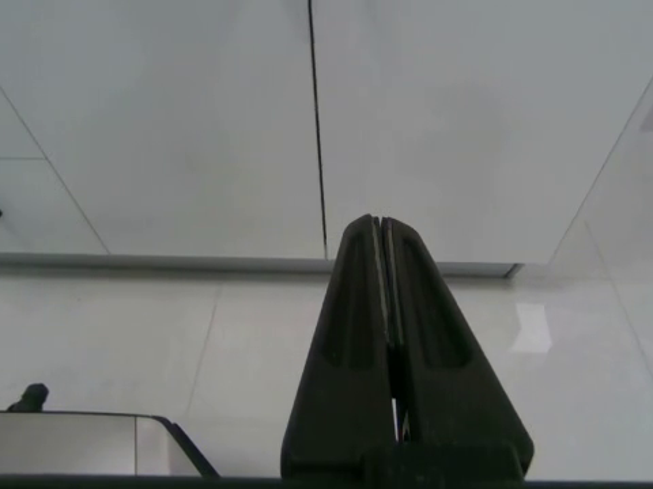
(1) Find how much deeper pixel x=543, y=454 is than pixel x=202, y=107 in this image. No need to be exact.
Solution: 8 cm
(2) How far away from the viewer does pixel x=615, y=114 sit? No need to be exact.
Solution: 51 cm
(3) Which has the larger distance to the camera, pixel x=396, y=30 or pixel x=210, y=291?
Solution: Pixel x=210, y=291
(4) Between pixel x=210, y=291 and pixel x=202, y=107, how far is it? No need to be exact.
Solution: 37 cm
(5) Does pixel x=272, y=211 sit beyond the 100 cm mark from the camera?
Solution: No
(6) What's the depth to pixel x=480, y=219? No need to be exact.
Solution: 66 cm
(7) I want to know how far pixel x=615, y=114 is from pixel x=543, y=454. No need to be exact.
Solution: 47 cm
